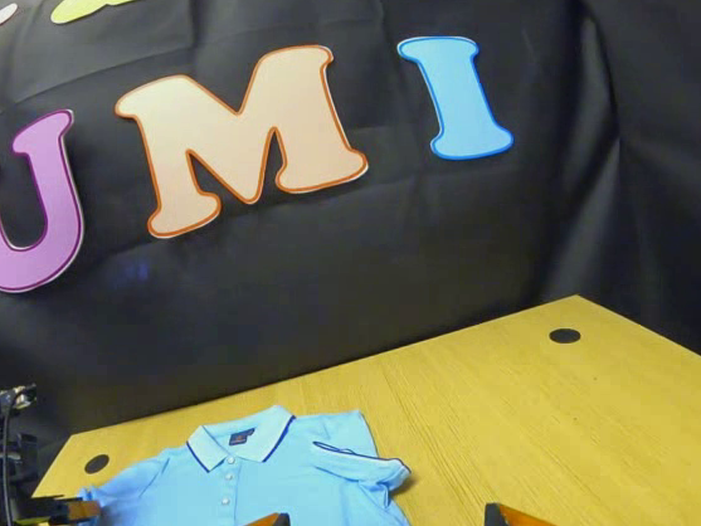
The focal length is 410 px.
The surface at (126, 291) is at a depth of 0.582 meters.
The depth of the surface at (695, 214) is 0.596 meters.
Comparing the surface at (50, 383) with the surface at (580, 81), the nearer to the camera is the surface at (50, 383).
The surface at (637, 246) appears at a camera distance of 0.775 meters.
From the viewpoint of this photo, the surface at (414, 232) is 0.690 meters away.
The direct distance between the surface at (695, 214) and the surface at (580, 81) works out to 0.416 meters.
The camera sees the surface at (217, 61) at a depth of 0.584 meters.
